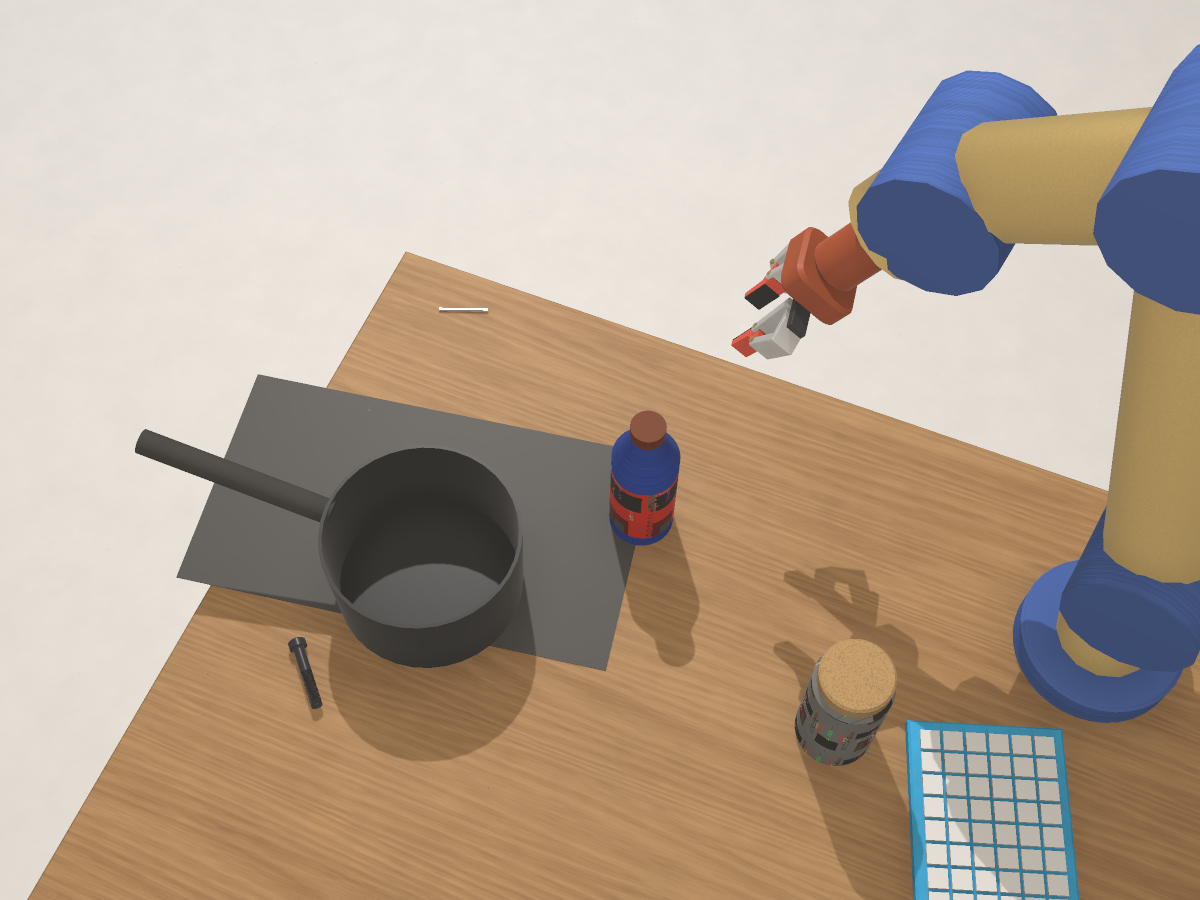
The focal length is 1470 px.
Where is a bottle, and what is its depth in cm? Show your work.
Pixel: (643, 480)
Endpoints: (611, 476), (677, 479)
Apparent size = √((677 − 611)² + (479 − 476)²) = 66 px
Real size ≈ 5.5 cm
Depth = focal length × real size / apparent size = 1470 × 5.5 / 66 = 122.5 cm
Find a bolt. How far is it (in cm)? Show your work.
Pixel: (305, 670)
Endpoints: (295, 638), (314, 708)
Apparent size = √((314 − 295)² + (708 − 638)²) = 73 px
Real size ≈ 6.3 cm
Depth = focal length × real size / apparent size = 1470 × 6.3 / 73 = 126.9 cm
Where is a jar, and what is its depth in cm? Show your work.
Pixel: (845, 702)
Endpoints: (808, 683), (882, 720)
Apparent size = √((882 − 808)² + (720 − 683)²) = 83 px
Real size ≈ 6.3 cm
Depth = focal length × real size / apparent size = 1470 × 6.3 / 83 = 111.6 cm
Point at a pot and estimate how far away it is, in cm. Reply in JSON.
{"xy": [400, 544], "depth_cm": 132.3}
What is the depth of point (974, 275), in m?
1.016
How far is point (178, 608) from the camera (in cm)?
203.6
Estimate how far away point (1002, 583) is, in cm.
131.6
